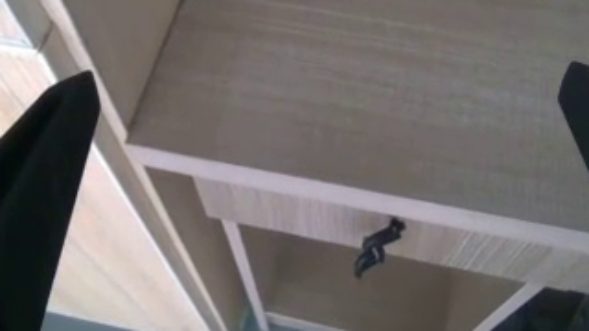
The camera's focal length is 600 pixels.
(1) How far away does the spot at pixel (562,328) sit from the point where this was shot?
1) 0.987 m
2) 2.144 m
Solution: 1)
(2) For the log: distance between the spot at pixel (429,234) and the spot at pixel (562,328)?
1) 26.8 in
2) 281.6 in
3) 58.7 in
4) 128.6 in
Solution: 1)
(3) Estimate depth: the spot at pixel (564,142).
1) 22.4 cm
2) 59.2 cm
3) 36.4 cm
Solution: 3)
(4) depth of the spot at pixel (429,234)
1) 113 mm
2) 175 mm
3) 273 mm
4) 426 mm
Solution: 4)
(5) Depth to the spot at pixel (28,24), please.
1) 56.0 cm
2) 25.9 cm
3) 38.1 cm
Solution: 2)
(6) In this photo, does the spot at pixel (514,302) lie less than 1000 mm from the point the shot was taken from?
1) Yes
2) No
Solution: 1)
